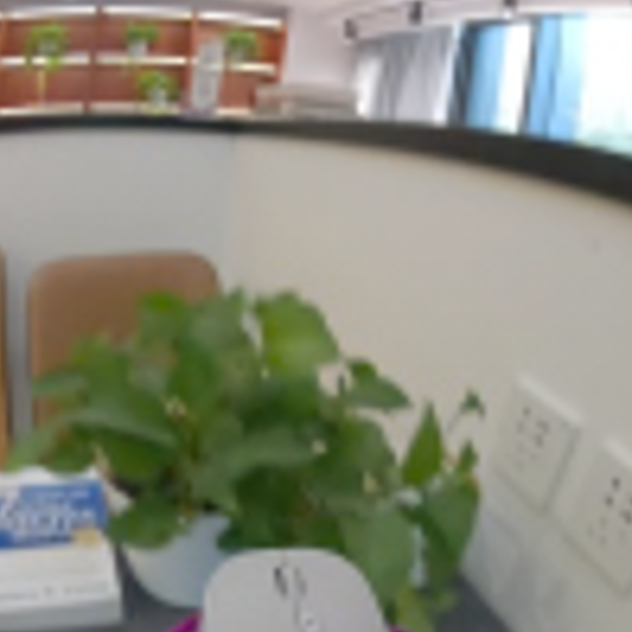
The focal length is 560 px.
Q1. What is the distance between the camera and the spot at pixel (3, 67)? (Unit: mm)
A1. About 3616 millimeters from the camera.

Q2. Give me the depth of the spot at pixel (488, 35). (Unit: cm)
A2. That's 318.9 centimeters.

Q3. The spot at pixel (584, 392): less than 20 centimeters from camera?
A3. no

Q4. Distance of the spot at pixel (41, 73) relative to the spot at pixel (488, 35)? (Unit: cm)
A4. Best guess: 328.4 centimeters.

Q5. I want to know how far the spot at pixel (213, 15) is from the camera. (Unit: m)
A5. The spot at pixel (213, 15) sits about 4.053 meters away.

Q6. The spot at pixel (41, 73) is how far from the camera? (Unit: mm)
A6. 3760 millimeters from the camera.

